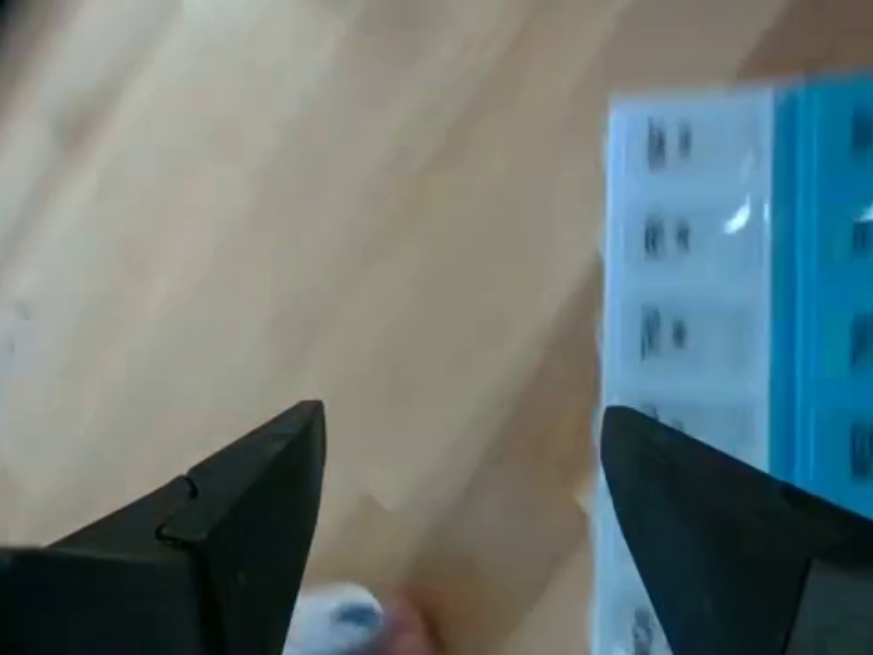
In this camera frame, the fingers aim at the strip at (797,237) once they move up.
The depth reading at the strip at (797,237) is 15.2 centimeters.
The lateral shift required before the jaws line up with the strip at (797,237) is 8.8 centimeters to the right.
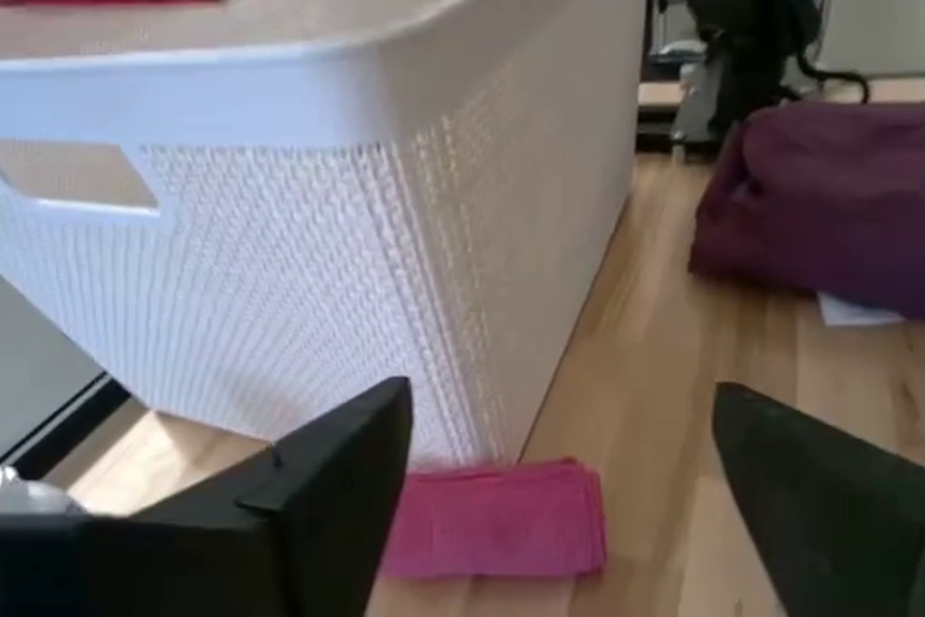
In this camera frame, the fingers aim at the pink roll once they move down.
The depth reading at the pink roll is 23.7 centimeters.
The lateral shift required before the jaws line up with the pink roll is 2.4 centimeters to the left.
